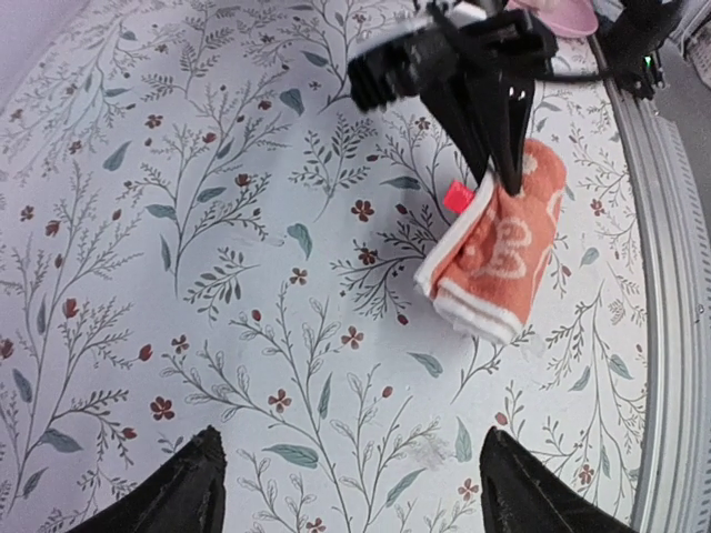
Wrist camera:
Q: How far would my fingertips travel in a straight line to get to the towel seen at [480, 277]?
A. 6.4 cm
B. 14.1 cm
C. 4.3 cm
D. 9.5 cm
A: B. 14.1 cm
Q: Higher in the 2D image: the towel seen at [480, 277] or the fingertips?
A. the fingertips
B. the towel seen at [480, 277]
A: B. the towel seen at [480, 277]
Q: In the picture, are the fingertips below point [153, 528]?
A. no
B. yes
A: A. no
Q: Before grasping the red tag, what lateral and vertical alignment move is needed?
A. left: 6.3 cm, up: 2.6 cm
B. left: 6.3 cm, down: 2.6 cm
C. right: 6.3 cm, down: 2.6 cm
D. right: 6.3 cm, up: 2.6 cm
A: D. right: 6.3 cm, up: 2.6 cm
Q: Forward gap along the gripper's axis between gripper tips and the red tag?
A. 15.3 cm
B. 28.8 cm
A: A. 15.3 cm
